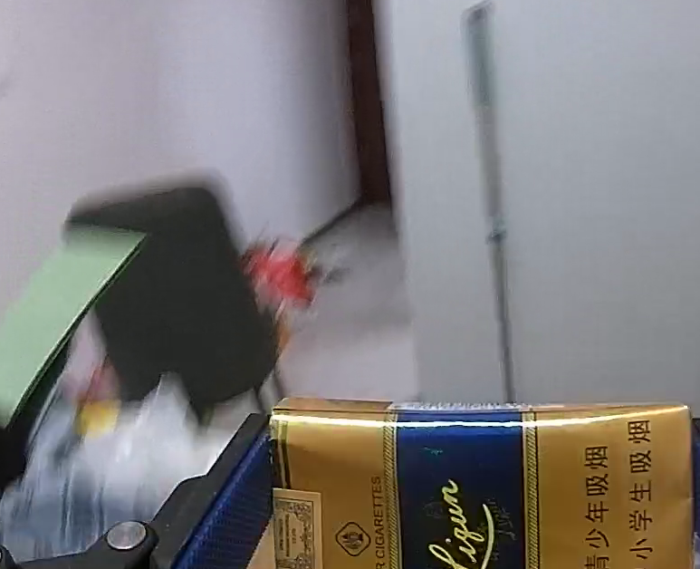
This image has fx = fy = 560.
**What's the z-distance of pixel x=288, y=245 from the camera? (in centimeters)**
334.6 centimeters

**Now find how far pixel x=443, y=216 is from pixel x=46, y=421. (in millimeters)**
1095 millimeters

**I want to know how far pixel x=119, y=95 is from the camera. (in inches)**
78.9 inches

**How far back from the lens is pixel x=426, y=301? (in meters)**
1.506 meters

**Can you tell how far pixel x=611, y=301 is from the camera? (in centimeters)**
128.9 centimeters

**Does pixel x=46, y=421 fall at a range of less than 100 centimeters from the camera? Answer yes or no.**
yes

